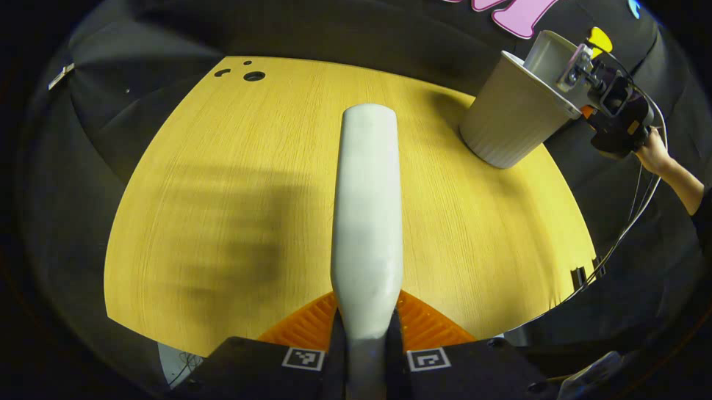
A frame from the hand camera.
<question>Give me the direct distance from the surface at column 306, row 129 to the surface at column 419, row 20. Roughly is fine. Say it as you would aloud.</question>
<answer>three hundred seventy-eight millimetres</answer>
<question>Give me the direct distance from the surface at column 247, row 291 to the surface at column 290, row 42. Roughly is fine. Say it as you would aloud.</question>
<answer>five hundred sixty-five millimetres</answer>
<question>Give me the direct distance from the surface at column 414, row 256 to the surface at column 234, row 81. Roughly is fine. Say it as you would aloud.</question>
<answer>five hundred two millimetres</answer>
